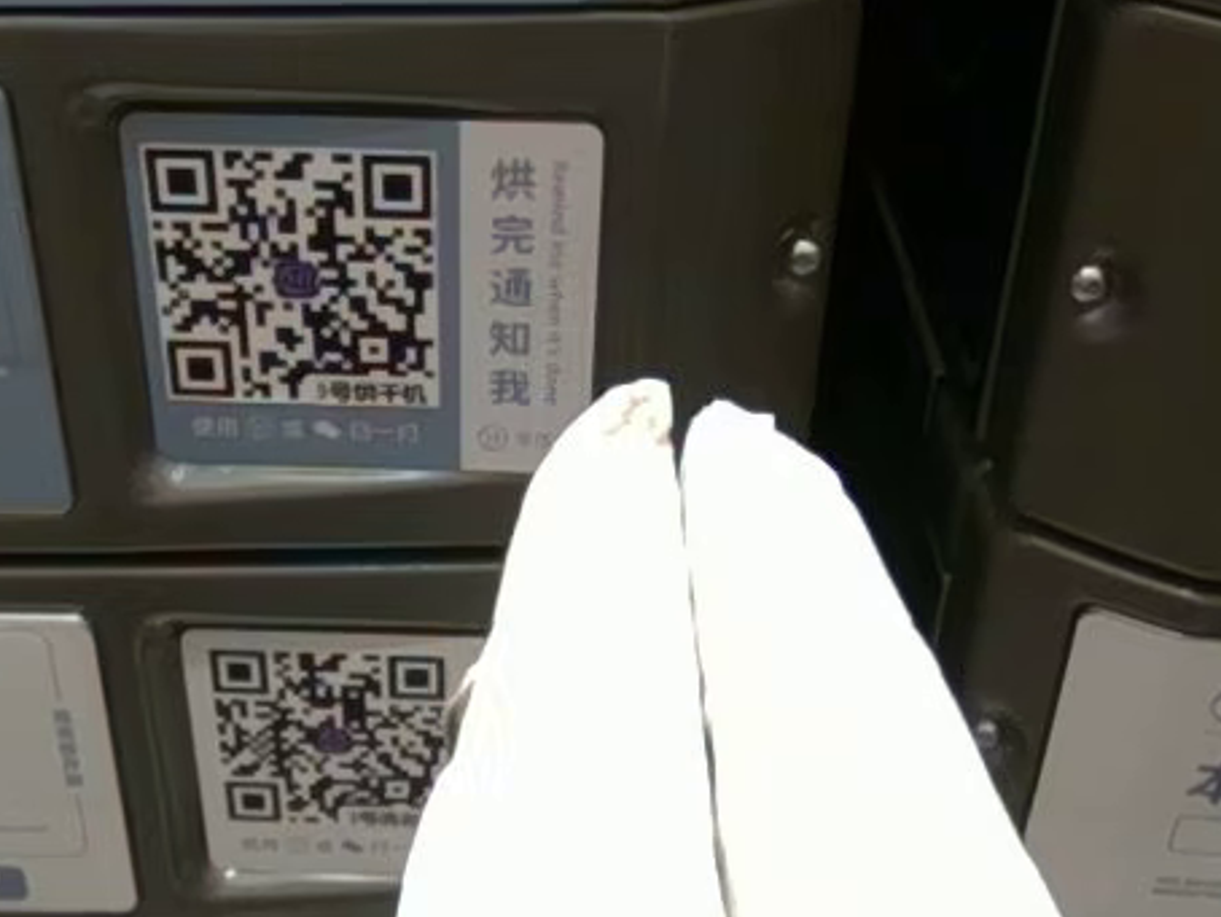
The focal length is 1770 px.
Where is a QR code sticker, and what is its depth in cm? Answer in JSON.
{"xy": [291, 229], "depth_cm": 37.8}
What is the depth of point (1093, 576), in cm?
43.5
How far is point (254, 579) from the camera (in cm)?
43.1
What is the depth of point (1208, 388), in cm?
39.4
